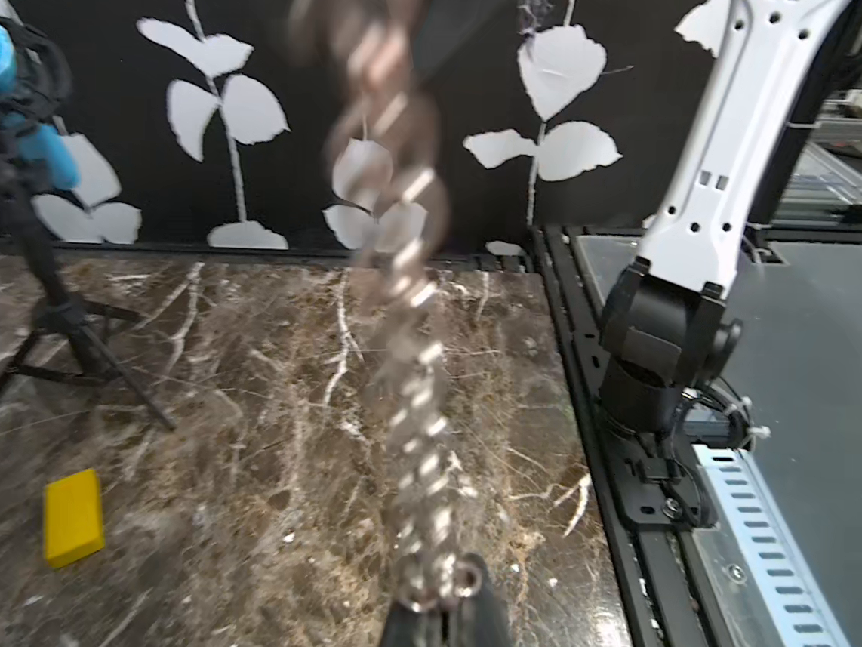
[INFO] measured depth of the yellow block at [74, 516]: 0.35 meters
[INFO] object length the yellow block at [74, 516]: 0.06 meters
